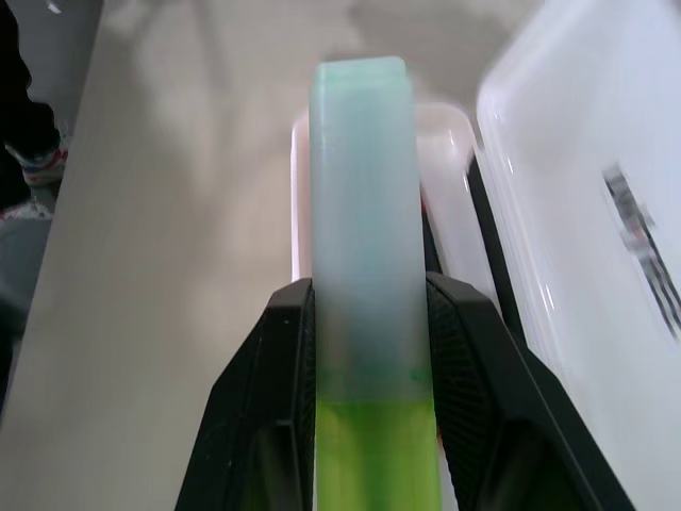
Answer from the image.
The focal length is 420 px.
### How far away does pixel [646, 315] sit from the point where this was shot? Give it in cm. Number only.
15.3

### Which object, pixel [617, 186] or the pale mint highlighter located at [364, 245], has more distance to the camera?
pixel [617, 186]

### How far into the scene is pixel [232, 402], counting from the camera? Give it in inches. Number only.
2.4

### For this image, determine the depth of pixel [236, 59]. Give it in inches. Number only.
10.6

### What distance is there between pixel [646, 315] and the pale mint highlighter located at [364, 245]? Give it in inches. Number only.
5.0

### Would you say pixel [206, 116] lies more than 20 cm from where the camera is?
yes

